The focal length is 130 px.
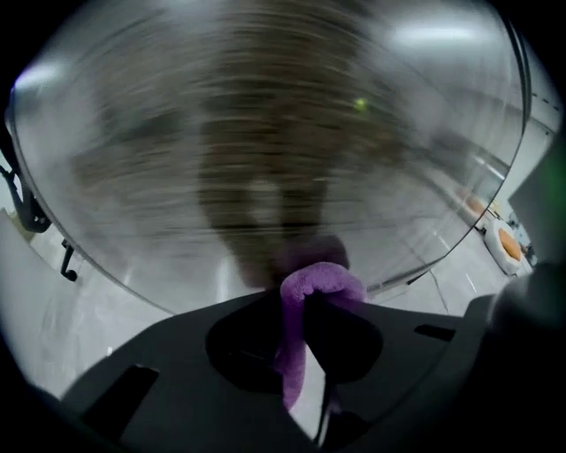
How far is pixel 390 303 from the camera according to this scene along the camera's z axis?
40.3 cm

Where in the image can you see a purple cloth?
(319, 280)

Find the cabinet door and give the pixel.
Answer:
[265,132]
